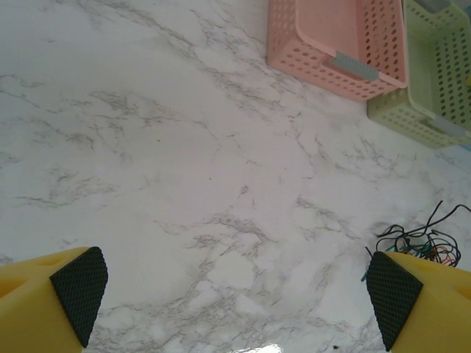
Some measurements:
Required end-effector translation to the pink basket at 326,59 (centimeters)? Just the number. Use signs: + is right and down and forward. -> (11.7, -2.2, 35.0)
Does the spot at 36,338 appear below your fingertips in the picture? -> yes
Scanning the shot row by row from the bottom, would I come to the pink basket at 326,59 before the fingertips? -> no
